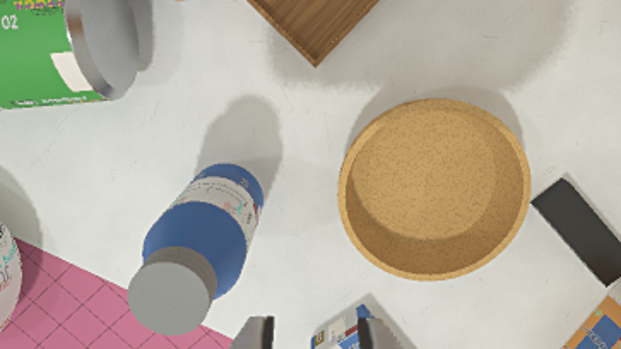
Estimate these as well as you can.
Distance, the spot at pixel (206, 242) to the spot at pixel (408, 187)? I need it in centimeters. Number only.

12.7

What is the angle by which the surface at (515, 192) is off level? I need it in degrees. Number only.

82

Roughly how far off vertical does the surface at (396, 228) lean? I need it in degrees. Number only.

90

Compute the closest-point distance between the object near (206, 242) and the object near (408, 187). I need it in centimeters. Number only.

4.3

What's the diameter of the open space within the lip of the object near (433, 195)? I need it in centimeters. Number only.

9.0

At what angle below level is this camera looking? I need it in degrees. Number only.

73

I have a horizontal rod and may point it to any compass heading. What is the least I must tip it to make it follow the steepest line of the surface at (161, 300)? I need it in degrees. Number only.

0

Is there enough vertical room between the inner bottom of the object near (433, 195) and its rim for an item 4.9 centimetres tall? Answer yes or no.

No.

